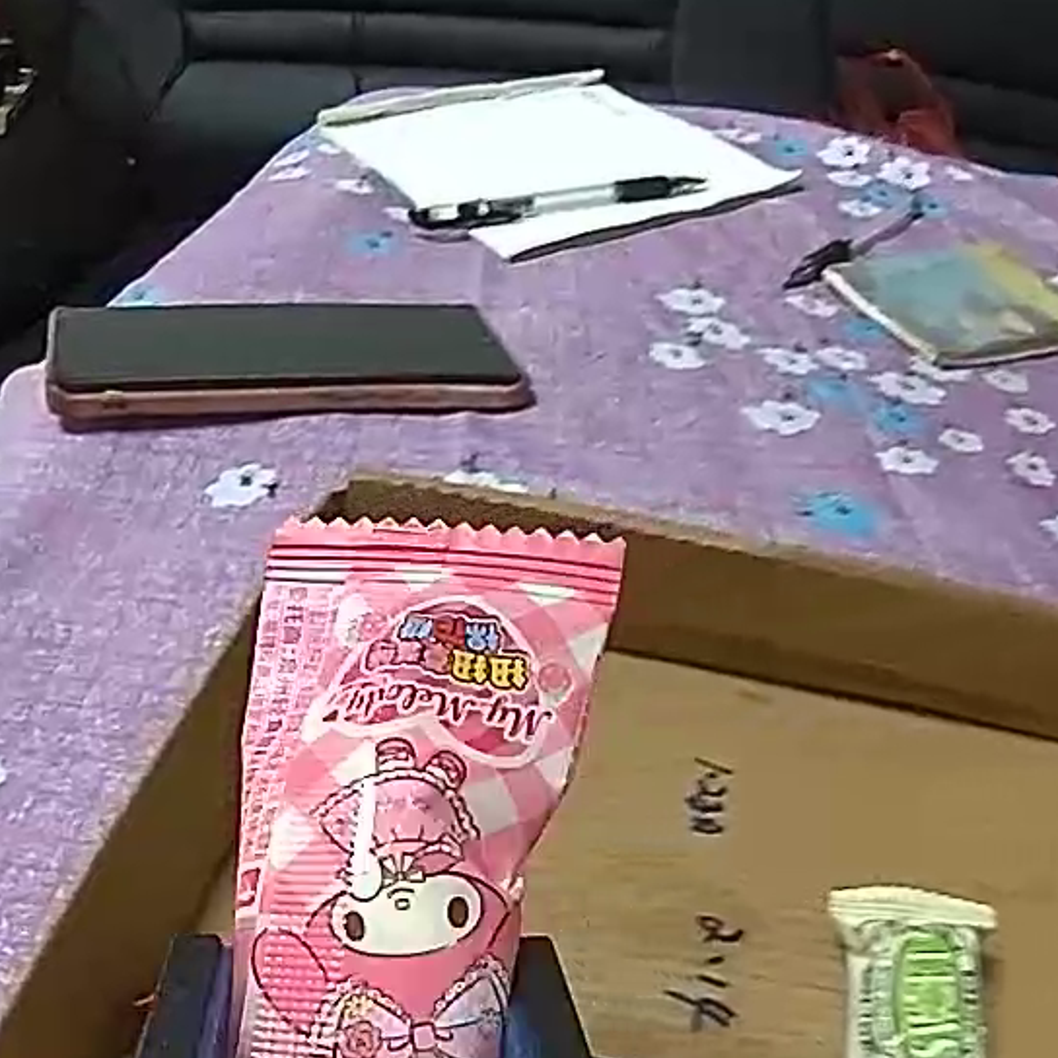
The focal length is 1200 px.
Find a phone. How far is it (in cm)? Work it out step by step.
Location: (117, 364)
Edge pixels: (47, 368), (513, 357)
Size in pixels = sqrt((513 - 47)^2 + (368 - 357)^2) = 466 px
True size ≈ 15.8 cm
Distance from the camera = focal length * true size / size in pixels = 1200 * 15.8 / 466 = 40.7 cm
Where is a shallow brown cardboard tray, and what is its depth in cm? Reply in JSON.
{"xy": [798, 724], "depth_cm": 27.5}
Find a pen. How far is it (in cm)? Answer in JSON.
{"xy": [636, 189], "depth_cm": 52.3}
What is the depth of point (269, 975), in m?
0.109
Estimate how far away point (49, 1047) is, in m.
0.193
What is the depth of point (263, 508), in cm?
34.8
